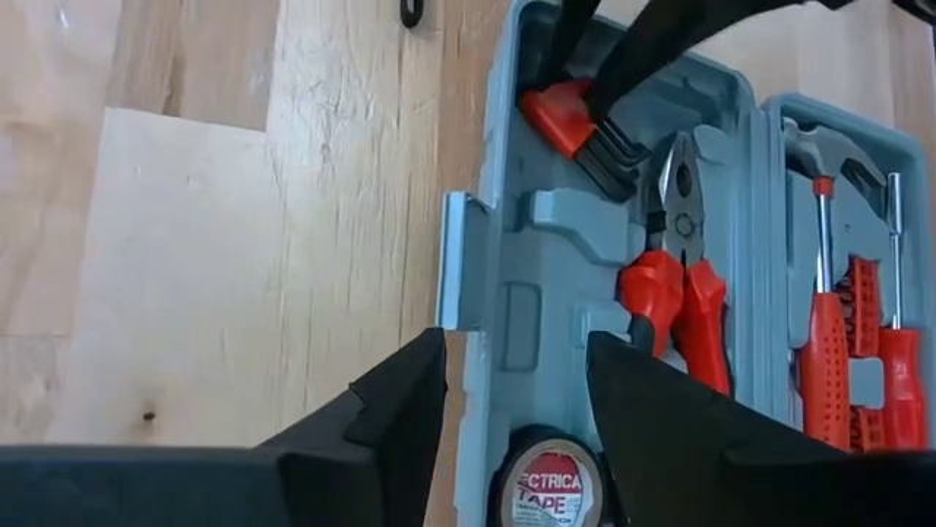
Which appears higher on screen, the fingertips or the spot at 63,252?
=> the spot at 63,252
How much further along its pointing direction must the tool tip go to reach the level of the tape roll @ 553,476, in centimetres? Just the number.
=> 3.1
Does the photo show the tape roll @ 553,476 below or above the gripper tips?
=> below
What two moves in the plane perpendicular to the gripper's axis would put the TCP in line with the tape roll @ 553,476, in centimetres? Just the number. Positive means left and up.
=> (-1.8, -6.7)
